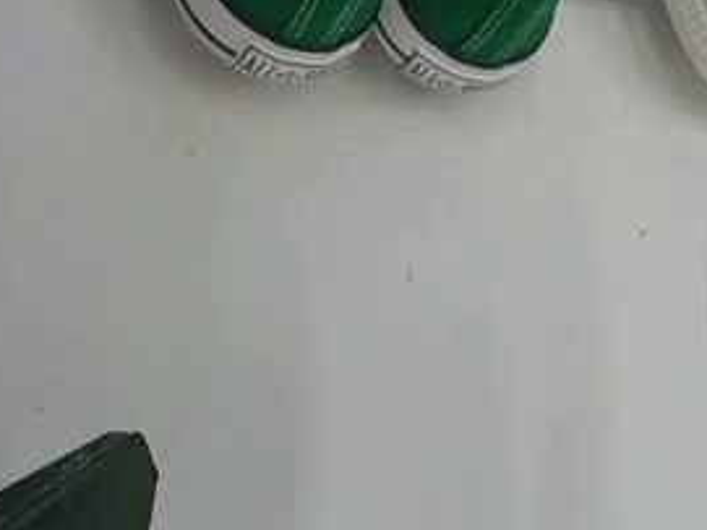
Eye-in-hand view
<question>How much farther off is the spot at (343, 74) than the spot at (22, 202)? [cm] A rough figure will do.</question>
<answer>6cm, approximately.</answer>
<question>At what distance from the camera does the spot at (147, 82) appear? [cm] A rough figure will do.</question>
<answer>The spot at (147, 82) sits about 35cm away.</answer>
<question>What distance separates the spot at (204, 225) from the camera? [cm] A rough figure will do.</question>
<answer>Around 34cm.</answer>
<question>Is the spot at (606, 285) more distant from the camera than 20cm?</question>
<answer>Yes.</answer>
<question>Please give distance of the spot at (316, 335) from the spot at (483, 343). [cm] A rough figure will do.</question>
<answer>About 6cm.</answer>
<question>Need depth of the spot at (316, 335) from the camera. [cm] A rough figure will do.</question>
<answer>35cm.</answer>
